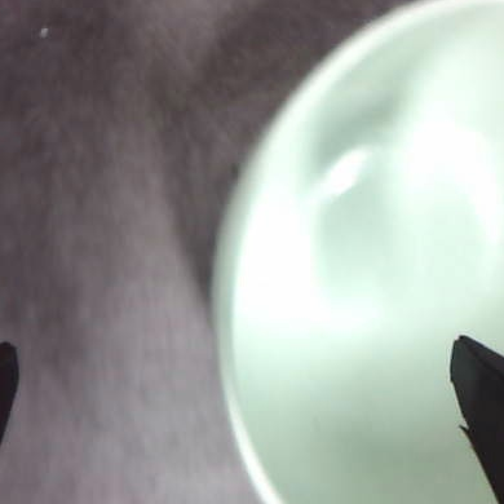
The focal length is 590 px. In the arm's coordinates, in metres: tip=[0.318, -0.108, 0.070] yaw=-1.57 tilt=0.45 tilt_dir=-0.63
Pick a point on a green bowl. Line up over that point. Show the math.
Green bowl: pixel (441, 189)
Where the gripper would land: (241, 355)
Offset right in the image ≈ 0.080 m
Offset up in the image ≈ 0.037 m
Image right, in the arm's axes = (cos(yaw), sin(yaw)) = (cos(-1.57), sin(-1.57)) = (0.001, -1.000)
Image up, in the arm's axes = (-sin(yaw), cos(yaw)) = (1.000, 0.001)
Move = offset right × image right + offset up × image up = 0.080 × (0.001, -1.000) + 0.037 × (1.000, 0.001) = (0.037, -0.080) m
New position = tip + move = (0.318, -0.108) + (0.037, -0.080) = (0.355, -0.188) m
Length of the move = √(0.037² + (-0.080)²) = 0.088 m
Lined up already (within 0.02 m)? 0.088 ≥ 0.02, so no
